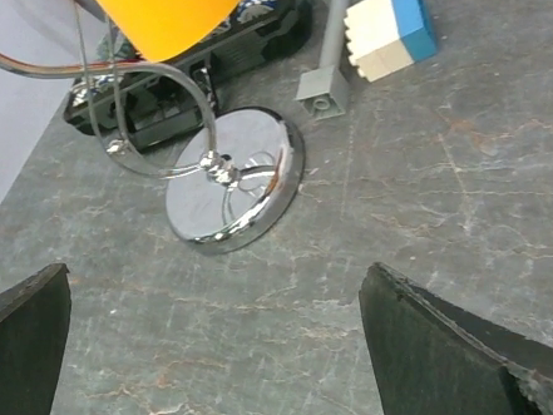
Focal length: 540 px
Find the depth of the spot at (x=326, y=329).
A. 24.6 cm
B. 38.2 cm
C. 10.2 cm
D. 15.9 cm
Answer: B
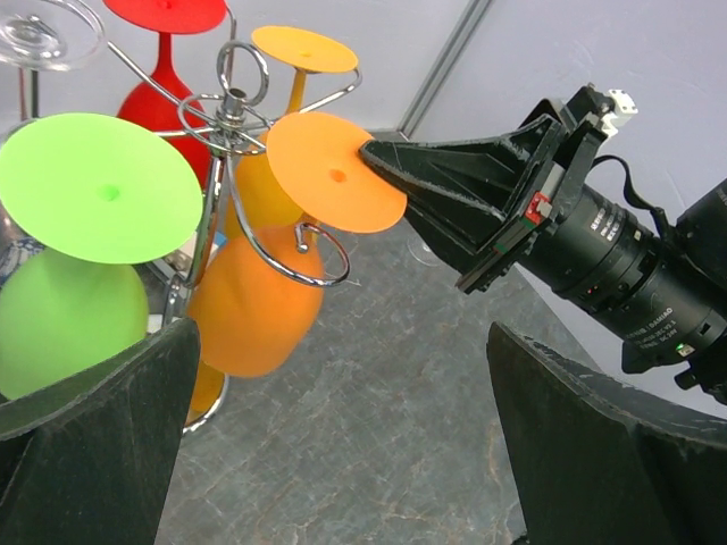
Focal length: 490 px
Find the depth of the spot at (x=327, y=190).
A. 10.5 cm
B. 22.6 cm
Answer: B
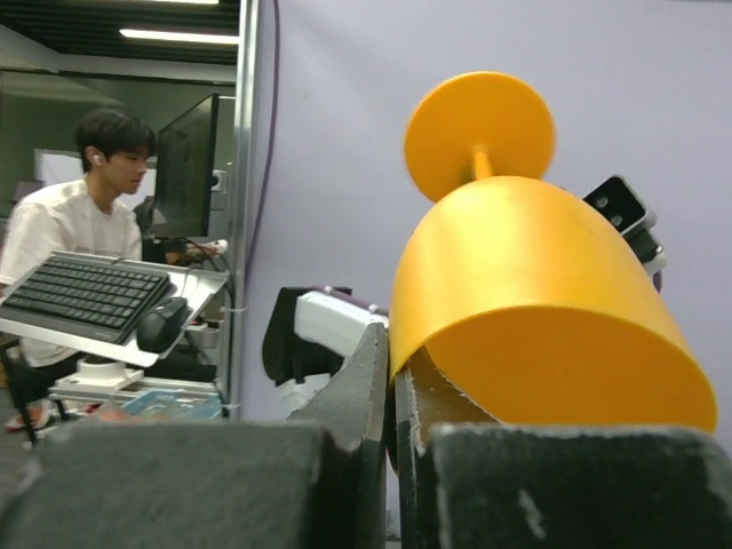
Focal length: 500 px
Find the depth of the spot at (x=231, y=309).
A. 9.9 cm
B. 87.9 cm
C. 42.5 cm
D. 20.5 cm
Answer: B
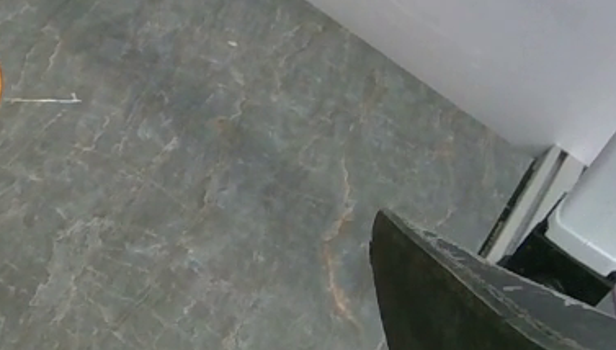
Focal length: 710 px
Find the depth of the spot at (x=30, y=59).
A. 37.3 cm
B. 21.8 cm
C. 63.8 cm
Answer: C
